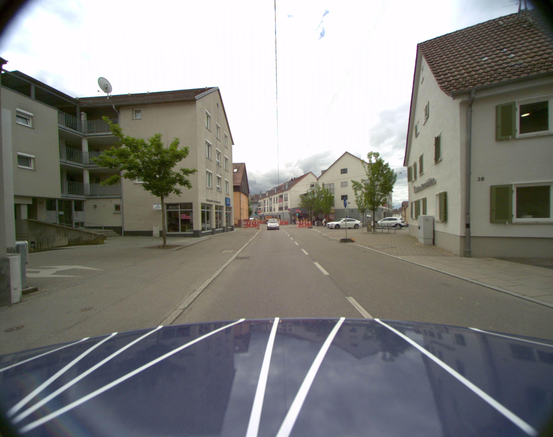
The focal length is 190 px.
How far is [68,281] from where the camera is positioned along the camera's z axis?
536cm

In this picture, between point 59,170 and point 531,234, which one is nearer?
point 531,234

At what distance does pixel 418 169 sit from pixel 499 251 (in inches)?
301

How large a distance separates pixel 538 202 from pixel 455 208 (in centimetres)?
508

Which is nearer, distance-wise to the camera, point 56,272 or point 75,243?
point 56,272

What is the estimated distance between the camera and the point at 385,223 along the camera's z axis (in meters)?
26.1

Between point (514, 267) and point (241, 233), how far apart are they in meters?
19.4

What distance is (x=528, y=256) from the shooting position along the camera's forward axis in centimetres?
581

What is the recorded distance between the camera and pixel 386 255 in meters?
8.78

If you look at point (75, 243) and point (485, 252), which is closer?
point (485, 252)

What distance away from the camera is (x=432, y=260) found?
734 centimetres

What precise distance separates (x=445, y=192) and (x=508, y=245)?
269 centimetres

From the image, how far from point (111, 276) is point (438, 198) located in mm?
12867

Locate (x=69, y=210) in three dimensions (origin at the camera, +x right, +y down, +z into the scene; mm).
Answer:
(-18671, -868, 17396)

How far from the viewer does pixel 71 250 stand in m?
10.6

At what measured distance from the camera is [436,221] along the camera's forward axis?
8.93m

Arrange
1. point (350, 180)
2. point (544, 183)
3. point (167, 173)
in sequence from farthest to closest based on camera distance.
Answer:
point (350, 180) > point (167, 173) > point (544, 183)

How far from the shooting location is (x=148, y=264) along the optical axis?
24.5 ft

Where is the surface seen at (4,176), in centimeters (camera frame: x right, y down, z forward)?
(-490, -80, 348)

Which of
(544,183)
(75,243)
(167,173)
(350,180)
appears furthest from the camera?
(350,180)

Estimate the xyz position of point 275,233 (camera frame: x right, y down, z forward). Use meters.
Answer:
(-0.28, 1.39, 21.80)

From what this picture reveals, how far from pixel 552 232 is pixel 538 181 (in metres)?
1.50

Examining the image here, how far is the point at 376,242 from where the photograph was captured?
1331 cm
